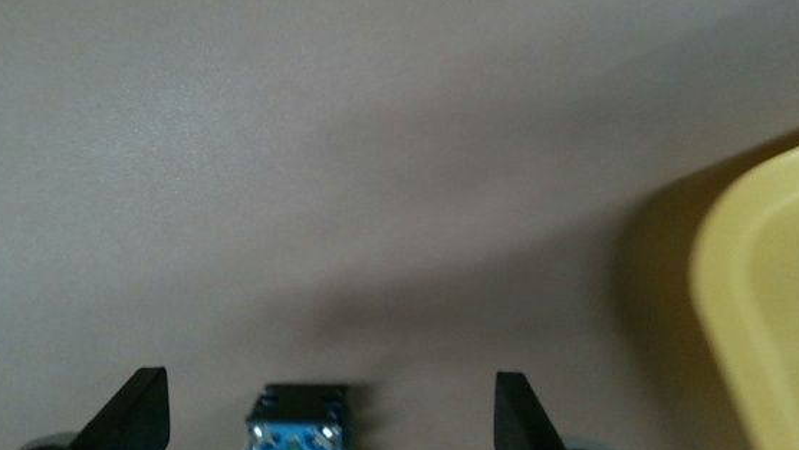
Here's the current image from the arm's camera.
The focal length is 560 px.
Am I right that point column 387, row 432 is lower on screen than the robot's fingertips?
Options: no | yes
yes

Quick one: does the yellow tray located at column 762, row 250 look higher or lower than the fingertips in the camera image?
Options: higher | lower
higher

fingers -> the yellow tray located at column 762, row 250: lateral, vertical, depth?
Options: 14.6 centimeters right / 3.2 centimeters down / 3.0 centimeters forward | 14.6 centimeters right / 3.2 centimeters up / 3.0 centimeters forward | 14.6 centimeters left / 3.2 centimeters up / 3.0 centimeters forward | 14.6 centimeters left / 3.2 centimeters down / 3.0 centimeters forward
14.6 centimeters right / 3.2 centimeters up / 3.0 centimeters forward

